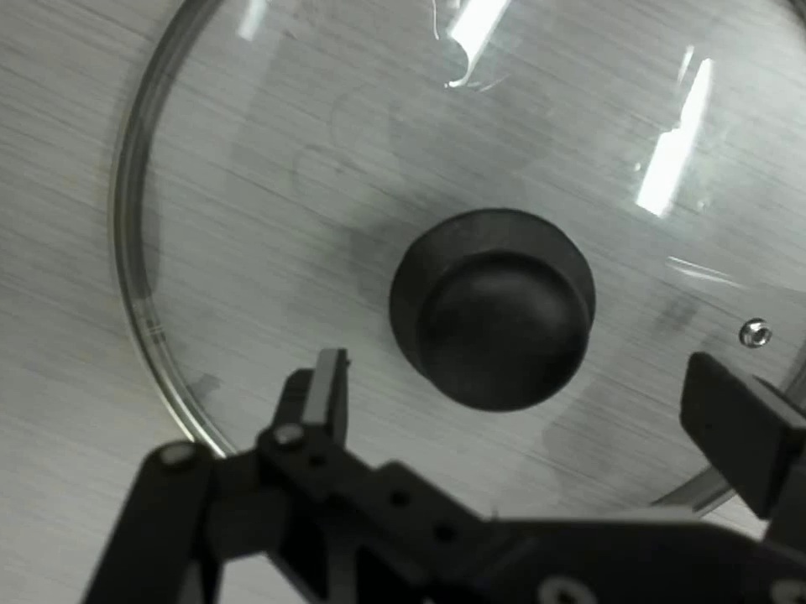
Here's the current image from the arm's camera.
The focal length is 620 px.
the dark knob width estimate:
5.9 cm
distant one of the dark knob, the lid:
The lid
